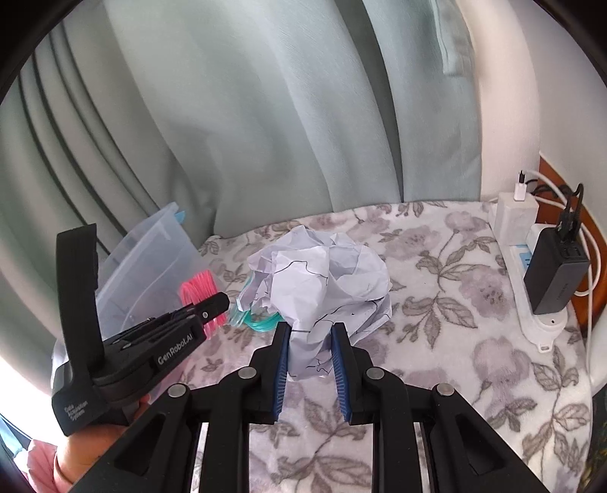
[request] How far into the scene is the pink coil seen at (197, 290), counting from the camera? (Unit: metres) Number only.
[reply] 0.209
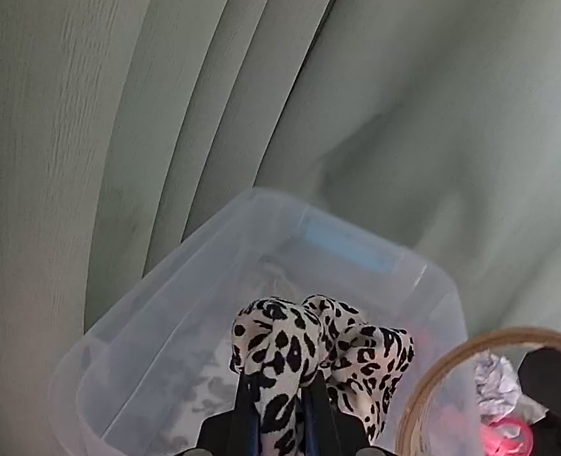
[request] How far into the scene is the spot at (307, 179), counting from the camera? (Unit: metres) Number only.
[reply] 0.471
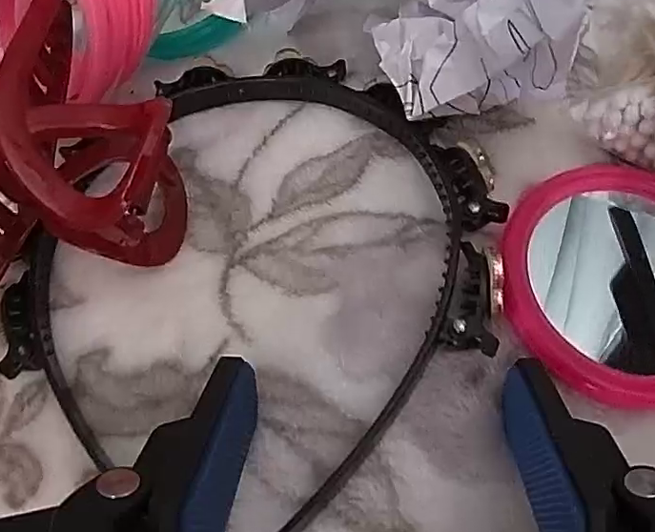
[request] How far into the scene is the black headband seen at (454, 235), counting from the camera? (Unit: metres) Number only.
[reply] 0.139
